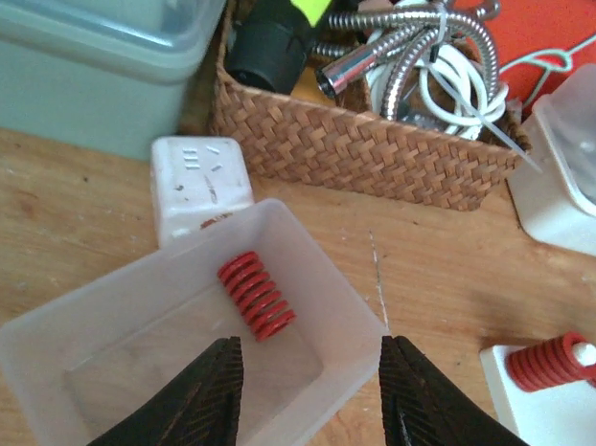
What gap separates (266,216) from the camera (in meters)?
0.222

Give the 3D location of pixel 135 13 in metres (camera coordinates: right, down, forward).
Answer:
(-0.081, -0.104, 0.186)

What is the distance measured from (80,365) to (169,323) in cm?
5.0

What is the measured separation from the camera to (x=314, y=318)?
0.233m

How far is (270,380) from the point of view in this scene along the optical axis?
9.16 inches

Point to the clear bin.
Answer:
(349, 311)

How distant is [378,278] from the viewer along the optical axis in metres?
0.302

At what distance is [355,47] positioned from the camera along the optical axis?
0.958 feet

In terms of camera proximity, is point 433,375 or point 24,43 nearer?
point 433,375

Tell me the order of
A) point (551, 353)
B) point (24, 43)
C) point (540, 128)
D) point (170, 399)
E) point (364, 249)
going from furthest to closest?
point (540, 128) > point (364, 249) > point (551, 353) > point (24, 43) > point (170, 399)

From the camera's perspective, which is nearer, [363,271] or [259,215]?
[259,215]

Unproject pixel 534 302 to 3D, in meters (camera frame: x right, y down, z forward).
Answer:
(0.223, 0.076, 0.344)

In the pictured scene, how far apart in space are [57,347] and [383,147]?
9.42 inches

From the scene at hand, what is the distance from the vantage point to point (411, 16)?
0.271 m

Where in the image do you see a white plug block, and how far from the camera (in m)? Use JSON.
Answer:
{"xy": [200, 182], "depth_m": 0.225}

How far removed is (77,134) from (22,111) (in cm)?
3.2

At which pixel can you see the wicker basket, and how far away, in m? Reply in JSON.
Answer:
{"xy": [378, 144], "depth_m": 0.281}

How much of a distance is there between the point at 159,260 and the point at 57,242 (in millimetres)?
94

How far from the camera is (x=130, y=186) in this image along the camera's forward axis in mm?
273

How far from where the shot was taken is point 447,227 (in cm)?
35.9
